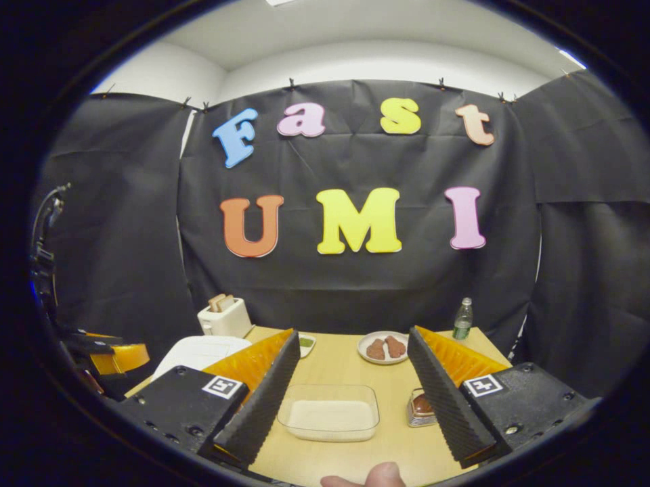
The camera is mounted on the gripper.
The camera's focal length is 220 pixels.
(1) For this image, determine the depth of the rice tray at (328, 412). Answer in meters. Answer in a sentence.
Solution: The rice tray at (328, 412) is at a depth of 0.397 m.
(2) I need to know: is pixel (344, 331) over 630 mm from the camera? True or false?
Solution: True
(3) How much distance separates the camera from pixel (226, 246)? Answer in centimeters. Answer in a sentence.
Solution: Relative to the camera, pixel (226, 246) sits at a depth of 98.8 cm.
